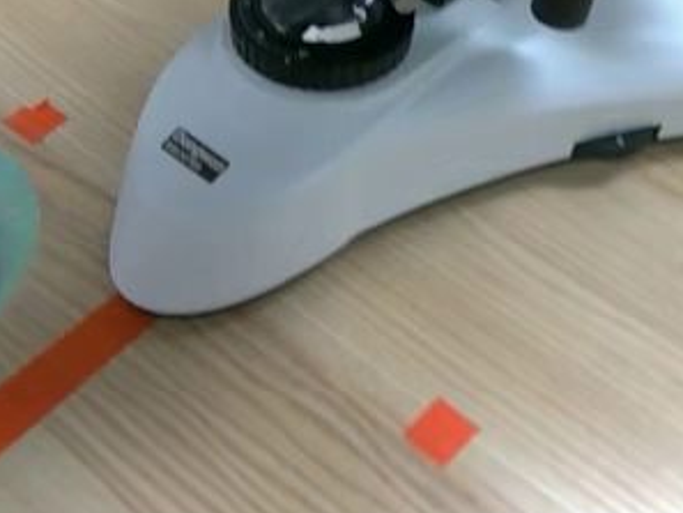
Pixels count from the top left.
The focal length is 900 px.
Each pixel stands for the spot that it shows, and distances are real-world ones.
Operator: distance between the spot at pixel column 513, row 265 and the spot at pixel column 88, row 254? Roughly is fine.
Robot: They're about 16 cm apart.
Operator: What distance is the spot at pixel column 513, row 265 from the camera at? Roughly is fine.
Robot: About 35 cm from the camera.
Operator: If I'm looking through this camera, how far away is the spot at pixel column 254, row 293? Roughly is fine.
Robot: Estimated at 32 cm.
